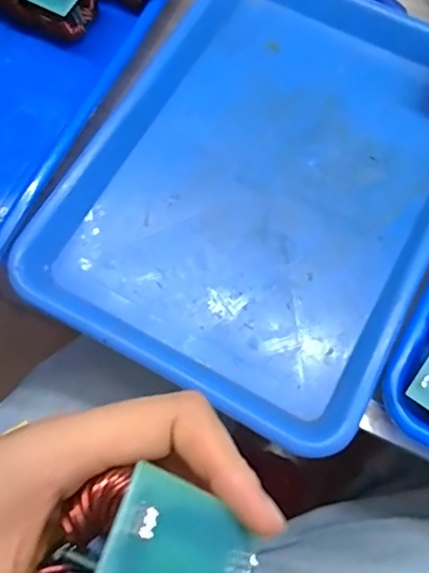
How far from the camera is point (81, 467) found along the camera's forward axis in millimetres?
146

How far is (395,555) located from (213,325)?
230 mm

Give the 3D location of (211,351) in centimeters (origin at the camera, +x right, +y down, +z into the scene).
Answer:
(-0.1, 4.3, 35.3)

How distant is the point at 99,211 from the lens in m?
0.39

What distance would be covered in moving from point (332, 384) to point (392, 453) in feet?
0.69

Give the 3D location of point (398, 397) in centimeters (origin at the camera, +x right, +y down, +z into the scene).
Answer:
(11.0, 6.6, 31.0)

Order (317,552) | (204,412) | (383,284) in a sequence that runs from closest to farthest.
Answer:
(204,412) → (383,284) → (317,552)

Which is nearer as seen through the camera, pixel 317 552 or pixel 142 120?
pixel 142 120

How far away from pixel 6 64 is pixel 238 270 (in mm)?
263

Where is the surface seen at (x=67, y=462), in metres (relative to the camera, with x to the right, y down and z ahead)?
(-0.039, 0.046, 0.145)

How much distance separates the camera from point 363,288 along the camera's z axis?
1.174 ft

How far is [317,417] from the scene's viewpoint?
331 millimetres

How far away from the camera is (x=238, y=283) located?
36.7cm

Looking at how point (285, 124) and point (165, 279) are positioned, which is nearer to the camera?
point (165, 279)

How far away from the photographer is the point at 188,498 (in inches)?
5.28

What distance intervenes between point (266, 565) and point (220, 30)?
0.45 metres

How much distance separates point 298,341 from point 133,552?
0.24 m

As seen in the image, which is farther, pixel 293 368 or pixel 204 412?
pixel 293 368

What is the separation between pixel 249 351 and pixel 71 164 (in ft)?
0.59

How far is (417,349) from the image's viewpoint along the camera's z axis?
31.6cm

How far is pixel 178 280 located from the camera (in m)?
0.37

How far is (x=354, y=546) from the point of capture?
42.4 cm

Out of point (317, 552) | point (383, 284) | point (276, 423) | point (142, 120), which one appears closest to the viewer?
point (276, 423)
